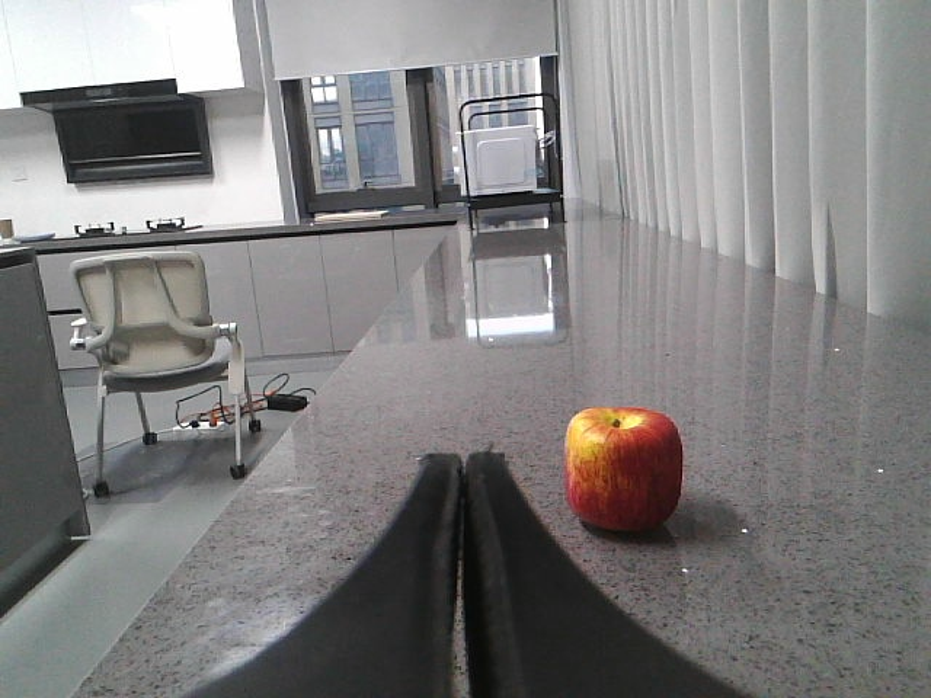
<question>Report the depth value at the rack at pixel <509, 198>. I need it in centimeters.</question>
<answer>256.7 centimeters</answer>
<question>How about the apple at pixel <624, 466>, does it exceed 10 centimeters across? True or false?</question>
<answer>false</answer>
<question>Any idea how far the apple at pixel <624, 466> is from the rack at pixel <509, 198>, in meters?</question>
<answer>2.248 meters</answer>
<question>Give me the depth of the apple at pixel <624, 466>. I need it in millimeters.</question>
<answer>384 millimeters</answer>
